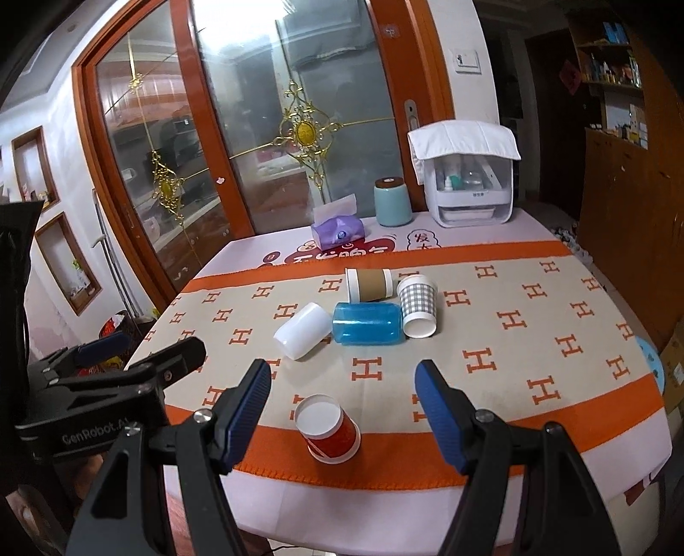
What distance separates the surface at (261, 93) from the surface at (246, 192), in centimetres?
~38.6 cm.

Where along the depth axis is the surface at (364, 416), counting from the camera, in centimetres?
~32.3 cm.

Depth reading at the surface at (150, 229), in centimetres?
~115.8 cm.

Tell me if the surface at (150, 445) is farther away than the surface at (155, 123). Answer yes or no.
No.

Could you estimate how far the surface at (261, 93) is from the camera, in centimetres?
~65.3 cm.

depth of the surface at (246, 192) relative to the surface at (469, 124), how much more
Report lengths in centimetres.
~37.1 cm.

